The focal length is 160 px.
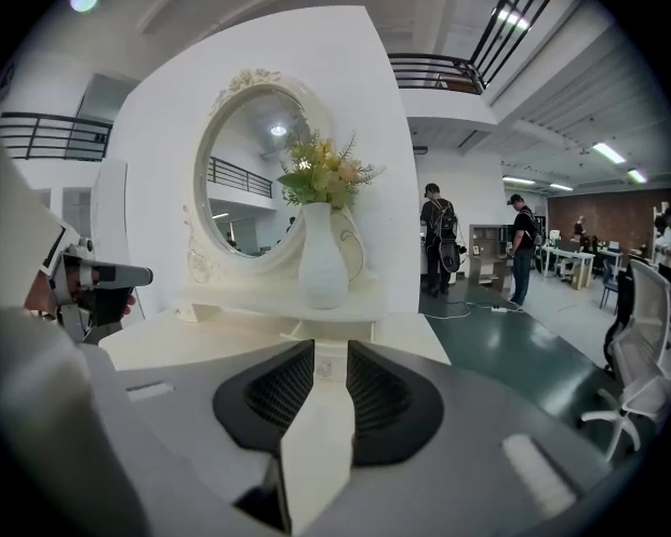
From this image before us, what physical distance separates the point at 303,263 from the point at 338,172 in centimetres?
20.4

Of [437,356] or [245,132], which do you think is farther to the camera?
[245,132]

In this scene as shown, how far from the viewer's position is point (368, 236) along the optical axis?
477mm

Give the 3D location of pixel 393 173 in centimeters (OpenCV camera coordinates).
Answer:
(17.1, -27.5, 41.9)

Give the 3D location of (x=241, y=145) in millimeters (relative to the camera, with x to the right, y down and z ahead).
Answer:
(-363, -476, 484)

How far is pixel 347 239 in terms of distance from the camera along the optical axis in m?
0.449

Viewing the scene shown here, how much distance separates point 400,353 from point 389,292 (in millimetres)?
439

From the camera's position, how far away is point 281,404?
74 mm

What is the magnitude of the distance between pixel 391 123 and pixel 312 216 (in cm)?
38.2

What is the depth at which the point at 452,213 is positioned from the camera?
256.4 cm

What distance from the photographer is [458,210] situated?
299.3cm

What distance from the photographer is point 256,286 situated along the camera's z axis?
1.810ft

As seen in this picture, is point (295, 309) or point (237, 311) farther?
point (237, 311)

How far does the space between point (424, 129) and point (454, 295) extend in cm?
302.4

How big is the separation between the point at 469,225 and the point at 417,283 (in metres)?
3.867

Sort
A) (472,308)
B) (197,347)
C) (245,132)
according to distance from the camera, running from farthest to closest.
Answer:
(472,308) → (245,132) → (197,347)

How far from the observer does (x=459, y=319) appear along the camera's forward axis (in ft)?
6.539

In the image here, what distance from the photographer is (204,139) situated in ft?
1.510

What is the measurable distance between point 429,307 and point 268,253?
2.740 metres

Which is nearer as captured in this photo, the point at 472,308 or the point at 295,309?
the point at 295,309

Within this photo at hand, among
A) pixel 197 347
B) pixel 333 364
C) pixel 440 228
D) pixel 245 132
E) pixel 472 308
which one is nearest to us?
pixel 333 364

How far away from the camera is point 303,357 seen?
0.311 feet

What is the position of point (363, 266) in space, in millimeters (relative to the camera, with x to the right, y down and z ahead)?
(79, -6, 457)
